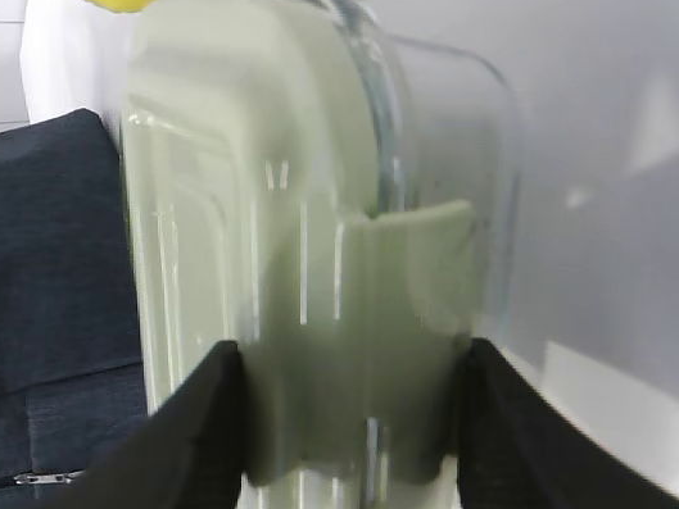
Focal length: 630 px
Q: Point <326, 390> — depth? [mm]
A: 100
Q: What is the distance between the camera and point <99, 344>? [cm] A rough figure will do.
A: 34
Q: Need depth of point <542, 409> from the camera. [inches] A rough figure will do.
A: 4
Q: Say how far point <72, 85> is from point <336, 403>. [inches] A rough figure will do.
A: 22
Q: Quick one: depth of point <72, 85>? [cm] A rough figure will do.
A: 58
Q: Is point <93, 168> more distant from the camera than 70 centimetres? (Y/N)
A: N
